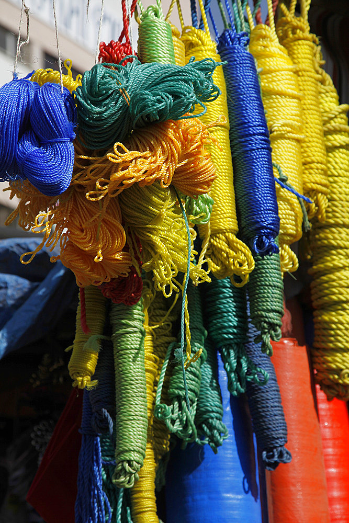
1. Estimate which is larger: the yellow plastic twine located at <152, 161> or the yellow nylon rope located at <223, 185>.
a. the yellow nylon rope
b. the yellow plastic twine
a.
2. the blue nylon rope located at <249, 146>, width
a. 7 cm
b. 1 cm
c. 3 cm
d. 14 cm
a.
3. How wide do my fingers need to spread to hold the green rope bundle located at <128, 391>?
a. 10 cm
b. 5 cm
b.
4. how wide the yellow plastic twine located at <152, 161> is?
a. 9 cm
b. 13 cm
a.
5. I need the length of the blue nylon rope located at <249, 146>.
a. 39 cm
b. 27 cm
a.
6. How long is the green rope bundle located at <128, 391> physically?
a. 165 cm
b. 28 cm
c. 92 cm
d. 51 cm
b.
